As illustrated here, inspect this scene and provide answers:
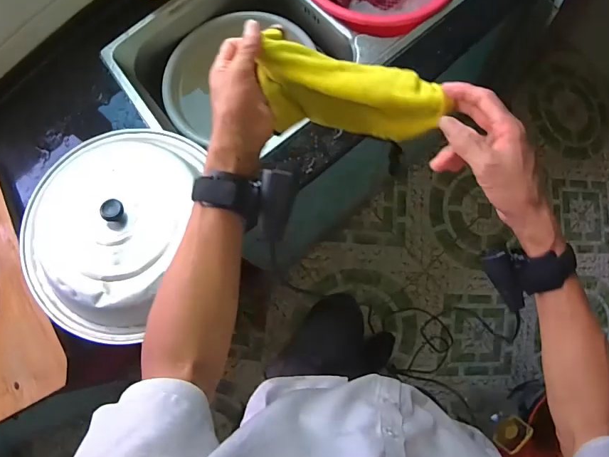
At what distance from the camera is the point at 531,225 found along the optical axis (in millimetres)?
354

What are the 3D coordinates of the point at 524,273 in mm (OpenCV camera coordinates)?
(212, 50, 383)

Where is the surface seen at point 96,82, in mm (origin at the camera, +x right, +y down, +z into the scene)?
(-414, -283, 763)

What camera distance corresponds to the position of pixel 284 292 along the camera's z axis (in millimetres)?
1448

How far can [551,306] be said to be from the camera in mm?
359

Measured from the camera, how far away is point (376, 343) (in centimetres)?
134.6

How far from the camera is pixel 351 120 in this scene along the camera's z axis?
0.476 metres

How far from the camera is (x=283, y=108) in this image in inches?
18.37

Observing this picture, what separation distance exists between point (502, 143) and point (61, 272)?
0.555 m

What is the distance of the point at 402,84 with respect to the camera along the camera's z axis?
420mm

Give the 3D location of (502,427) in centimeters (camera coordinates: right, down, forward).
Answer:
(55.7, 56.9, 103.6)

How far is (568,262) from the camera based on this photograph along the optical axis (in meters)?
0.348

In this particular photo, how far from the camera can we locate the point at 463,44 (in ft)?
2.514
